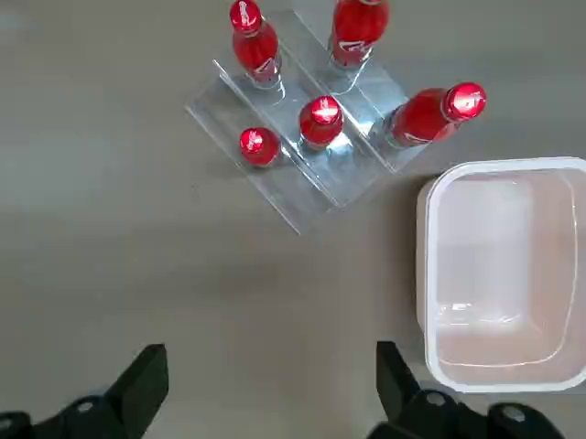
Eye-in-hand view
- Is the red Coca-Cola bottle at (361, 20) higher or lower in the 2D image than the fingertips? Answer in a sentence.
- In the 2D image, the red Coca-Cola bottle at (361, 20) appears higher than the fingertips.
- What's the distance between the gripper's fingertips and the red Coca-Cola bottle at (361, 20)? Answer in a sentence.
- The red Coca-Cola bottle at (361, 20) lies roughly 29.1 cm from the fingertips.
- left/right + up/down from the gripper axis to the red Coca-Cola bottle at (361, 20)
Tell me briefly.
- The gripper should go 6.8 cm right and 21.4 cm up.
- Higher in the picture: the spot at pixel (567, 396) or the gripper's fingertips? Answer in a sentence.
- The gripper's fingertips are higher in the picture.
